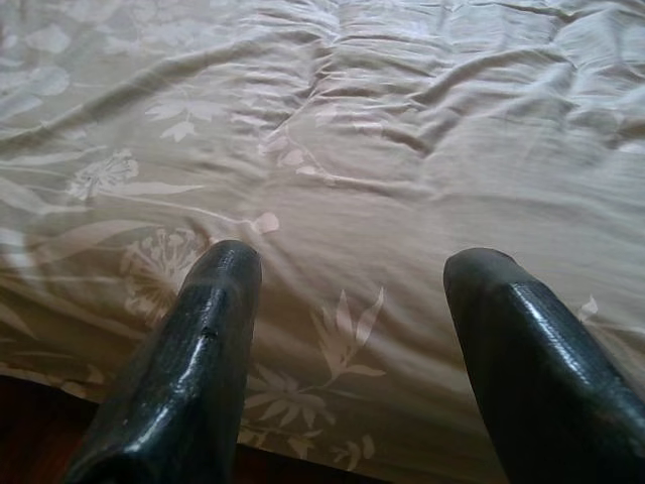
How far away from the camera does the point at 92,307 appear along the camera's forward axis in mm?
305

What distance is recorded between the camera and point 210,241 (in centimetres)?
30.5

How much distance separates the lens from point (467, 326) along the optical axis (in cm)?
9.0

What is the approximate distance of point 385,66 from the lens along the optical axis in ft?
1.485

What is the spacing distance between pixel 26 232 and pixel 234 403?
12.80 inches

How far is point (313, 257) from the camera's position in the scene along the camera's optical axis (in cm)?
29.5

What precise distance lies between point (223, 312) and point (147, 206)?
28.5cm

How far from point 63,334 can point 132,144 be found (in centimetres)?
16.9

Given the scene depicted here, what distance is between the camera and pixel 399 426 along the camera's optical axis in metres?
0.303

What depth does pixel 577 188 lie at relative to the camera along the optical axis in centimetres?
33.8

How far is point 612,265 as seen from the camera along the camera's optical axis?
289 millimetres

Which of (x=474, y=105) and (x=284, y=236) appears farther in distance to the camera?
(x=474, y=105)

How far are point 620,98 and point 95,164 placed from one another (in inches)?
20.50

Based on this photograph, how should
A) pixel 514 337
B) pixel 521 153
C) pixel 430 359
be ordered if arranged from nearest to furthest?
pixel 514 337 < pixel 430 359 < pixel 521 153

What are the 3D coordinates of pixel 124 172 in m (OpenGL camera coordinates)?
(-0.168, 0.061, -0.342)

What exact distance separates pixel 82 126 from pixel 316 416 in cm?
33.4

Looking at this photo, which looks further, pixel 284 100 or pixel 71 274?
pixel 284 100

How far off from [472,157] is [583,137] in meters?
0.117

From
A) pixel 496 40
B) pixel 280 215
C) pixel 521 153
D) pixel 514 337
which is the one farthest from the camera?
pixel 496 40

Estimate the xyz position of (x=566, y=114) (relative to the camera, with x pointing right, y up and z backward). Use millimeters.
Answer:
(244, 130, -402)

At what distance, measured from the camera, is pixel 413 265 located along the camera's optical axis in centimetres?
29.1

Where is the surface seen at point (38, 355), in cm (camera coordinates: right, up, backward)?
(-24.9, -9.7, -35.4)
